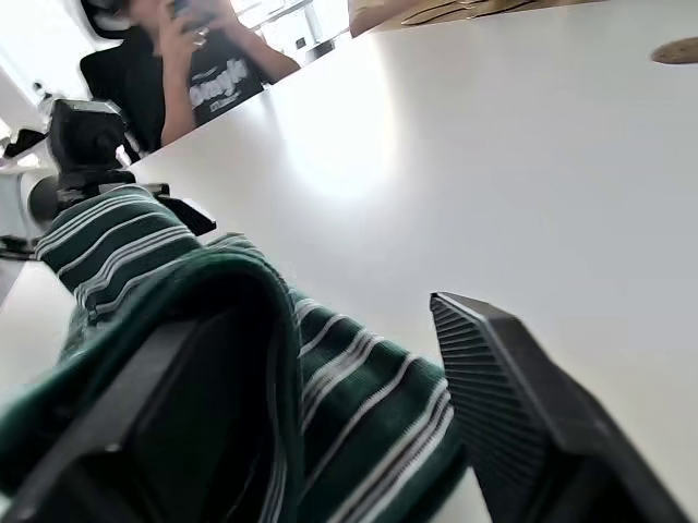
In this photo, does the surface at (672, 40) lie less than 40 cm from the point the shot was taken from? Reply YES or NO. YES
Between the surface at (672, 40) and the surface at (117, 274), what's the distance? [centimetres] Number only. 39.2
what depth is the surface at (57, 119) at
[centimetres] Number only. 24.9
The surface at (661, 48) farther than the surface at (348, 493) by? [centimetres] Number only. 12.9
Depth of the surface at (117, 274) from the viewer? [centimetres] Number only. 14.5
